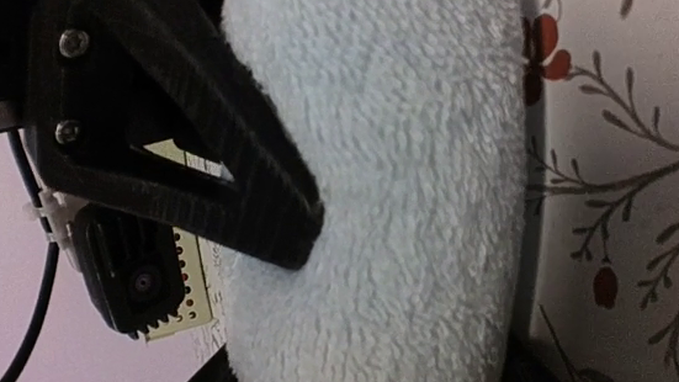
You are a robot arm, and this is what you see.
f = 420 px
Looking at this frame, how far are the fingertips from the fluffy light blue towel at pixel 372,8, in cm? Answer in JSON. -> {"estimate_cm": 7.9}
